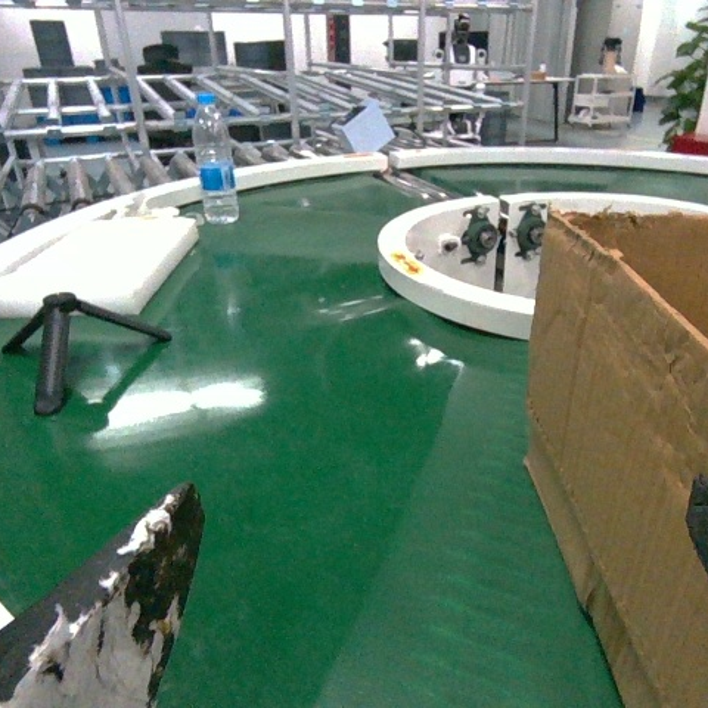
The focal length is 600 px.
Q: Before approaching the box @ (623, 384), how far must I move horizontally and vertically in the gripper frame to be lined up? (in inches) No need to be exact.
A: right: 4 / down: 3
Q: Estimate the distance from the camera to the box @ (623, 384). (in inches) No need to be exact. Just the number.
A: 11
